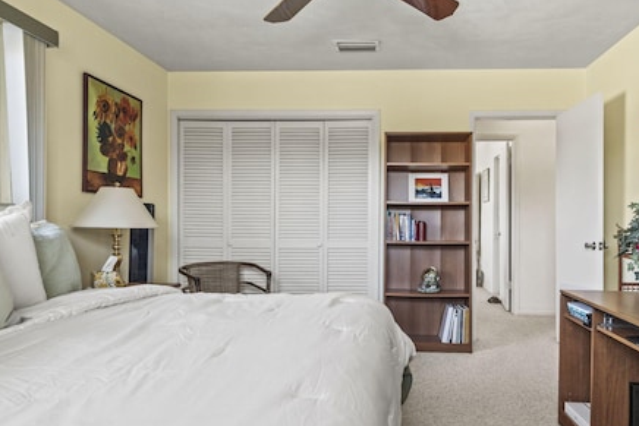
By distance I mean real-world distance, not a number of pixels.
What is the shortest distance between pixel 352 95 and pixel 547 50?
1.70m

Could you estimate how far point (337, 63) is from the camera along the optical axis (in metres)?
3.89

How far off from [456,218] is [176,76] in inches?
118

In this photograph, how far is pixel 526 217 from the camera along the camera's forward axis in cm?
508

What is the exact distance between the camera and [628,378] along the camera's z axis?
71.5 inches

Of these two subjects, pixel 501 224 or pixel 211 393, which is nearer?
pixel 211 393

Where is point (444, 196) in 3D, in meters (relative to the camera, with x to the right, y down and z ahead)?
(1.17, -0.15, 3.87)

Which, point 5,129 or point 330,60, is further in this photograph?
point 330,60

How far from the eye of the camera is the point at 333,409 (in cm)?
86

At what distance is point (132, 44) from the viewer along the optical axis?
3.71m

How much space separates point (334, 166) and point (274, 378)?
3.23 m

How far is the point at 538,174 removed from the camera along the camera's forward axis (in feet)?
16.7

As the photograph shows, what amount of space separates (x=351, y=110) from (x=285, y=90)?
655 mm

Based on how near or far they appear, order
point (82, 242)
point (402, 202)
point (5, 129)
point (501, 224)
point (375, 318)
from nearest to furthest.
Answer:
point (375, 318)
point (5, 129)
point (82, 242)
point (402, 202)
point (501, 224)

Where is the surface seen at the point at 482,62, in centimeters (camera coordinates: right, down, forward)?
(143, -131, 365)

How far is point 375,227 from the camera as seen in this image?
4031mm

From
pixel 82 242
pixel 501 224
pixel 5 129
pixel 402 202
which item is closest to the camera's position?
pixel 5 129

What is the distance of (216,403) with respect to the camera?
0.89 meters

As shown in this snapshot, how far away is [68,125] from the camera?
307cm

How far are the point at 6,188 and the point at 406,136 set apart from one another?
2.83 meters

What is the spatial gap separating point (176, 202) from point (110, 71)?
1293 millimetres

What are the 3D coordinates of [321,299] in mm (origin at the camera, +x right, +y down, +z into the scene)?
(22, 424, 2085)

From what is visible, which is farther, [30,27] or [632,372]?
[30,27]
